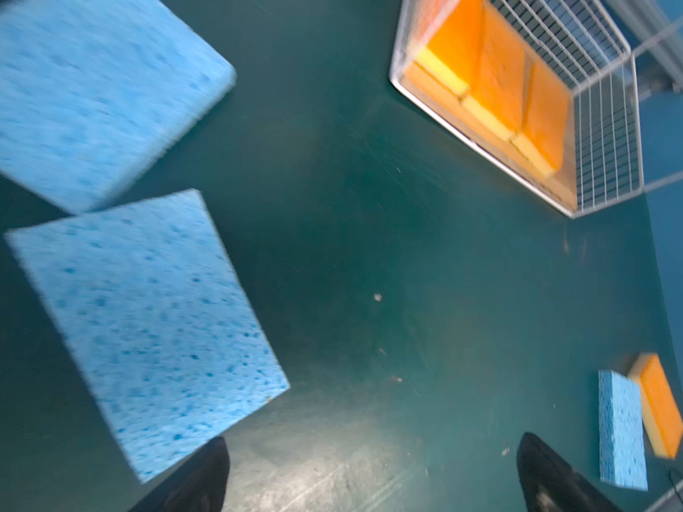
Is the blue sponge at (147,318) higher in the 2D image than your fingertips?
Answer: Yes.
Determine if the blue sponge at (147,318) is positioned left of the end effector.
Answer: Yes.
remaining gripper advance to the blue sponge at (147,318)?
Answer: Around 53 millimetres forward.
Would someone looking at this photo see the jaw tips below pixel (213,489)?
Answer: No.
